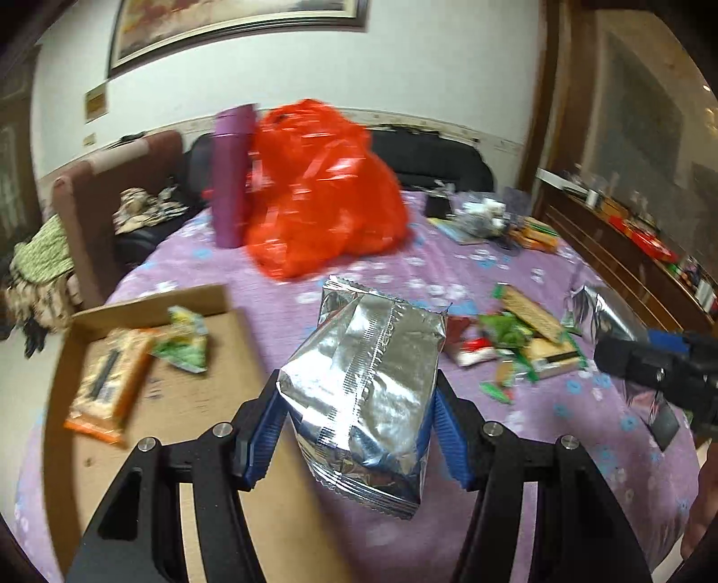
Of the small green packet seen at column 186, row 345 and the purple bottle seen at column 231, row 175, which has the smaller depth?
A. the purple bottle B. the small green packet
Answer: B.
distance from camera to the cardboard box seen at column 148, row 403?
A. 17.6 cm B. 29.6 cm
Answer: A.
What's the distance between the red plastic bag seen at column 313, row 189 and the cardboard box seen at column 148, row 403?
A. 7.7 cm B. 15.1 cm C. 29.7 cm
Answer: C.
For this photo, is the silver foil snack pack seen at column 363, row 385 or the table seen at column 404, row 268 closer to the camera?
A. the table B. the silver foil snack pack
Answer: B.
please estimate depth for the red plastic bag seen at column 313, row 189
A. 12.5 cm B. 31.9 cm C. 20.0 cm
Answer: B.
